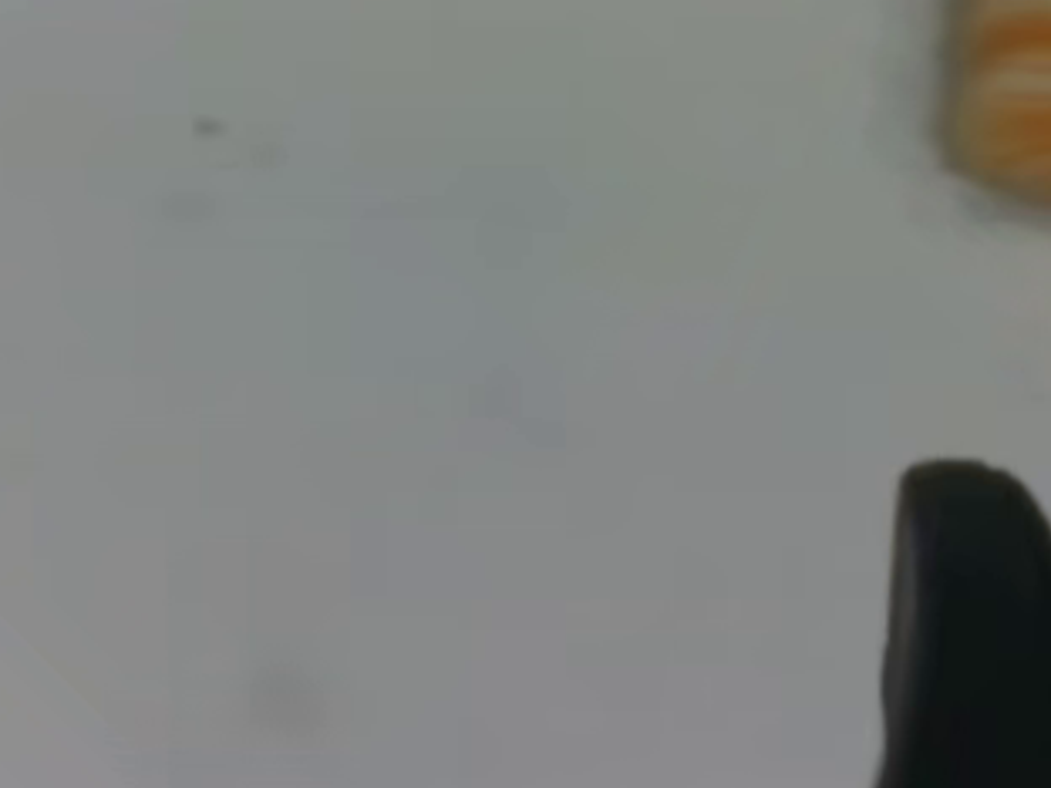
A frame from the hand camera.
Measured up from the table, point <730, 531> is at 0.00 m.
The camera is 0.44 m above the table.
